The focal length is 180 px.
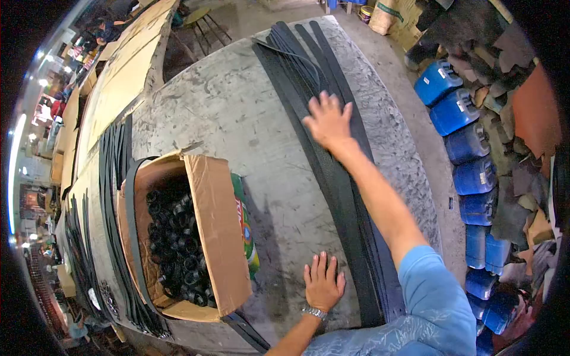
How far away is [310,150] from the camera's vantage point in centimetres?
47.5

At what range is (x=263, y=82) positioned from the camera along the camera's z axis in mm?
526

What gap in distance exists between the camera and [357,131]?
472 mm

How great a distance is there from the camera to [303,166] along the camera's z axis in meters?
0.484

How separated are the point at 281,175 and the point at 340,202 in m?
0.170

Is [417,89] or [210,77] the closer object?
[210,77]

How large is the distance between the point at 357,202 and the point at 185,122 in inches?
24.68

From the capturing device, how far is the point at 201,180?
26.9 centimetres

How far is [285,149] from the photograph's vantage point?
1.621 ft

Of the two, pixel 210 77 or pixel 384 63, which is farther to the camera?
pixel 384 63

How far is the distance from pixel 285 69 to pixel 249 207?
1.494 feet

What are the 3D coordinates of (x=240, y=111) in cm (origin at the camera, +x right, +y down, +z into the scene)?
(-15.1, -23.6, 53.0)

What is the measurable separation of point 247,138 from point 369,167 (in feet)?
1.141

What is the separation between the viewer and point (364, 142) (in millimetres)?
470

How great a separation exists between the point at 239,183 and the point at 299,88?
1.092ft

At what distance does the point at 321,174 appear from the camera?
0.470 meters

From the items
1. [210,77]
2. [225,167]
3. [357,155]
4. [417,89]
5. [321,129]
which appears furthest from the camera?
[417,89]

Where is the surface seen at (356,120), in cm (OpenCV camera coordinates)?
(19.3, -18.9, 47.2)

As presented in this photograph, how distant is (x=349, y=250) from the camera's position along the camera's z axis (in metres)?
0.443

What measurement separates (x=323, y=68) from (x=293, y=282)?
0.658 m

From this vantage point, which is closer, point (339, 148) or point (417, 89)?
point (339, 148)

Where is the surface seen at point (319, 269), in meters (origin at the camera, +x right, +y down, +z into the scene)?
(0.083, 0.218, 0.440)

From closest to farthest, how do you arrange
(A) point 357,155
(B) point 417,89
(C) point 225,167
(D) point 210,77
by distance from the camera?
(C) point 225,167, (A) point 357,155, (D) point 210,77, (B) point 417,89
